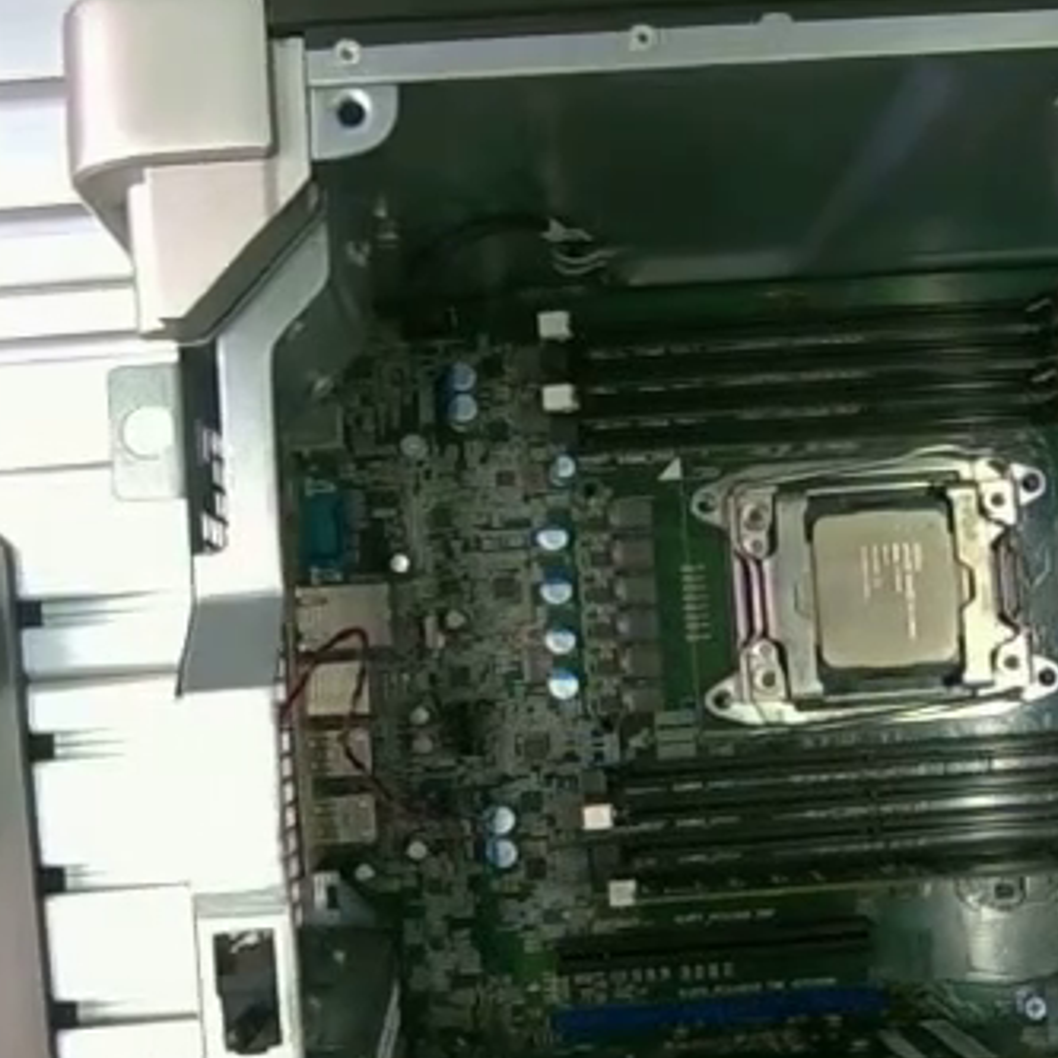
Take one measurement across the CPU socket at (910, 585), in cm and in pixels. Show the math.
Physical size ≈ 8.2 cm
Edge pixels: (736, 600), (1021, 577)
Size in the image = √((1021 - 736)² + (600 - 577)²) = 286 px
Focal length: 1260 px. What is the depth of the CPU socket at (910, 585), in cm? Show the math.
Depth = focal length × physical size / size in the image = 1260 × 8.2 / 286 = 36.1 cm
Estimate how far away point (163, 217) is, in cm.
21.2
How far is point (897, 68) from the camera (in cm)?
22.1
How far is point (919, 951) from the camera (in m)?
0.357
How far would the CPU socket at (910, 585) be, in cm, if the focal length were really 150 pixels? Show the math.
Depth = focal length × physical size / size in the image = 150 × 8.2 / 286 = 4.3 cm
